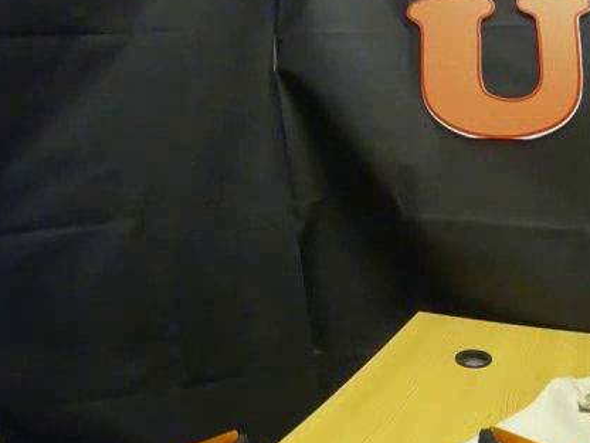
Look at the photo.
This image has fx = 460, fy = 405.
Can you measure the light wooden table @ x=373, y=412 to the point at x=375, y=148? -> 48.5 centimeters
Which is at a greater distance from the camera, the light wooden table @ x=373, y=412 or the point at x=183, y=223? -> The point at x=183, y=223
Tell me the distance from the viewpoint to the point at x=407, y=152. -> 71.9 centimeters
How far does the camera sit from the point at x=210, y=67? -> 74.0 centimeters
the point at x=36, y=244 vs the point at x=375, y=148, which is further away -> The point at x=375, y=148
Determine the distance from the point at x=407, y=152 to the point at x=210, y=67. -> 37.7 centimeters
